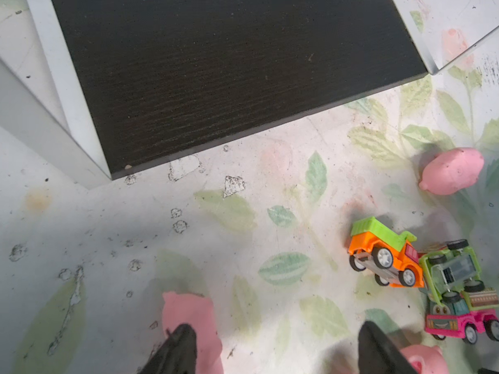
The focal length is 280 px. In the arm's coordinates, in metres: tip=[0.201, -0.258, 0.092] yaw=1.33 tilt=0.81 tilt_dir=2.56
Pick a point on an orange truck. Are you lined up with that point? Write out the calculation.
Orange truck: at (386, 262)
Spot straight below the gripper: (231, 296)
Gap right in the picture ≈ 0.092 m
Gap up in the picture ≈ 0.018 m
Picture right, in the arm's axes = (cos(yaw), sin(yaw)) = (cos(1.33), sin(1.33)) = (0.238, 0.971)
Picture up, in the arm's axes = (-sin(yaw), cos(yaw)) = (-0.971, 0.238)
Move = gap right × picture right + gap up × picture up = 0.092 × (0.238, 0.971) + 0.018 × (-0.971, 0.238) = (0.004, 0.094) m
New position = tip + move = (0.201, -0.258) + (0.004, 0.094) = (0.205, -0.164) m
Distance to move = √(0.004² + 0.094²) = 0.094 m
Lined up (within 0.02 m)? 0.094 ≥ 0.02, so no
